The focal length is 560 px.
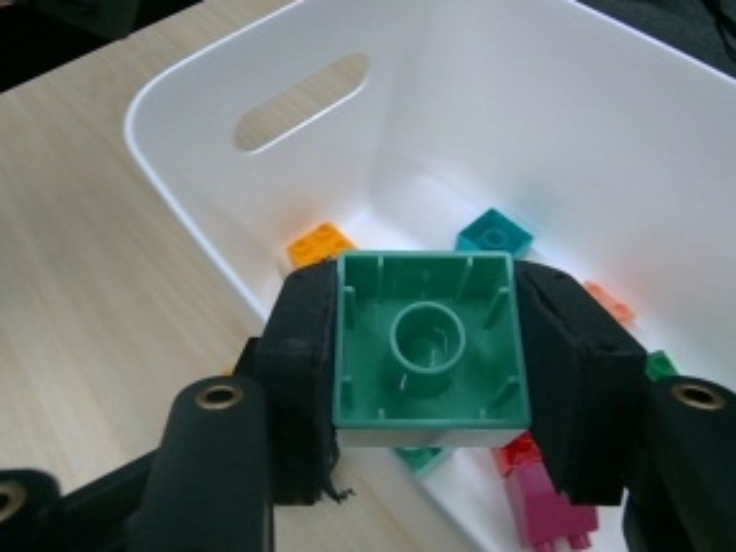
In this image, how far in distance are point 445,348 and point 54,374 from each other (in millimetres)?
292

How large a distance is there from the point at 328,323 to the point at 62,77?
0.484 m

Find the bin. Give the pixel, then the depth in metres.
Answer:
(218, 77), 0.234 metres

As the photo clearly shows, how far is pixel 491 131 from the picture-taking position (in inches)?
12.19

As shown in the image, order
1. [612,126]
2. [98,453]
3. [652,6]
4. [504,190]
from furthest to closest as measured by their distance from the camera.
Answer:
[652,6], [504,190], [98,453], [612,126]

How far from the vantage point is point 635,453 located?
0.073 metres

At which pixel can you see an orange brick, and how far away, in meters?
(320,241), 0.324 meters

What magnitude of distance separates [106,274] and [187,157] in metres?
0.144

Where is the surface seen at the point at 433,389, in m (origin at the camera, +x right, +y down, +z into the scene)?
(0.011, 0.019, 0.092)

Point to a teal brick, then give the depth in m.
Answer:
(494, 233), 0.318 m

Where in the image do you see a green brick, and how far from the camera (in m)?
(430,341), 0.099 m

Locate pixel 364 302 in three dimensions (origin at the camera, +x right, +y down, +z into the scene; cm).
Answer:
(-0.1, 0.5, 10.6)

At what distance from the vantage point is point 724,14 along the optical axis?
153.4 cm

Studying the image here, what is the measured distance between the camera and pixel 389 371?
0.096m

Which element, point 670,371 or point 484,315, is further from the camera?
point 670,371

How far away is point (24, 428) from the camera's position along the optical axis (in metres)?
0.298

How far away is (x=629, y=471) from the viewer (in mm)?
74

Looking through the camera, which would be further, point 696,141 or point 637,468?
point 696,141

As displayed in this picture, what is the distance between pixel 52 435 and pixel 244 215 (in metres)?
0.154

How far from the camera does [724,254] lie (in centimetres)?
24.1

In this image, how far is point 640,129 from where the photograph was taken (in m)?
0.240
